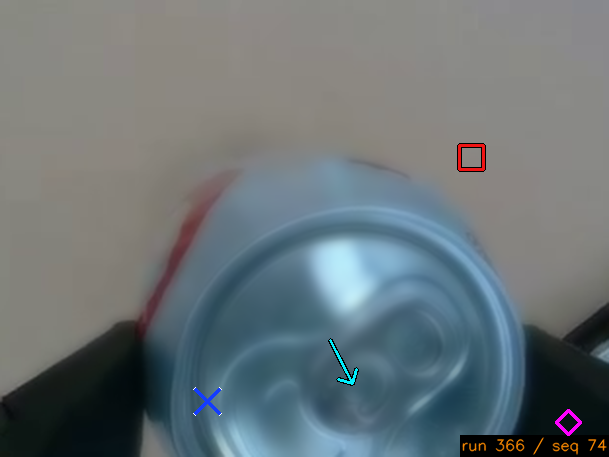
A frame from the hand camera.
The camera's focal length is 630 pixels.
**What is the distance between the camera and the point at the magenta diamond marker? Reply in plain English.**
Looks like 3.4 inches.

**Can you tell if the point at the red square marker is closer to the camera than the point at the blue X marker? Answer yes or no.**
no

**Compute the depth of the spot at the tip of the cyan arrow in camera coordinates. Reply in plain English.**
Its depth is about 3.7 inches.

